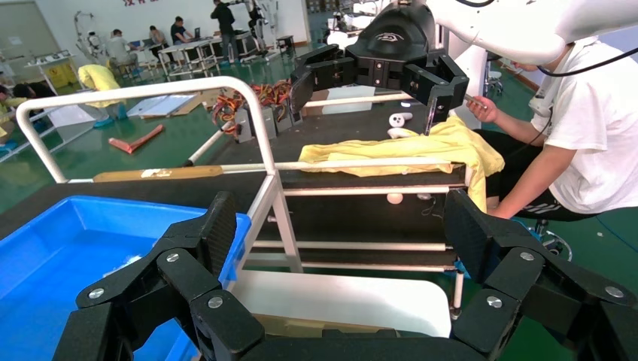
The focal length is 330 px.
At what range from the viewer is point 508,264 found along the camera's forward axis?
0.328 feet

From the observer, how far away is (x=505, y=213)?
1.21 m

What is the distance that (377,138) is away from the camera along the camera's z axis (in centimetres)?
142.6

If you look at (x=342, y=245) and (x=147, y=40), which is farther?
(x=147, y=40)

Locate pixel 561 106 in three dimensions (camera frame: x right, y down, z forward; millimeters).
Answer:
(781, -252, 1047)

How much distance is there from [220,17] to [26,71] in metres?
3.47

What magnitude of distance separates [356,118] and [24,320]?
1438mm

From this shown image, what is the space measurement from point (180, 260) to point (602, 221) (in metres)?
2.48

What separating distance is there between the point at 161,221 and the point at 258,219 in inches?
7.45

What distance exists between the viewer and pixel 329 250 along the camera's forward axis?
1.49m

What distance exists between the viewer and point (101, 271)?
1.790ft

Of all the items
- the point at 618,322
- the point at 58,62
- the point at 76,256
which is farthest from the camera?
the point at 58,62

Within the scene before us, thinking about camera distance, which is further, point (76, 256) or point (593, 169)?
point (593, 169)

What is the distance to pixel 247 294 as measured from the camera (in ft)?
2.58

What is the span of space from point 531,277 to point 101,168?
14.005 feet

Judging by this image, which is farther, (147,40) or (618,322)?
(147,40)

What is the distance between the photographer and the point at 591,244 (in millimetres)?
1747

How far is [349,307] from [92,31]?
7829 mm

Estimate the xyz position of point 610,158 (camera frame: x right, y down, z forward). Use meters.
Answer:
(0.951, -0.086, 1.061)

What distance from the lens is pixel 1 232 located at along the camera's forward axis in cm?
79.7

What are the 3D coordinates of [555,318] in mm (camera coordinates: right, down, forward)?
(72, 41, 99)

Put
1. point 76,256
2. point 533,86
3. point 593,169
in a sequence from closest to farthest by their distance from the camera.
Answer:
point 76,256
point 593,169
point 533,86

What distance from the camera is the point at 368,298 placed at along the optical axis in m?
0.75
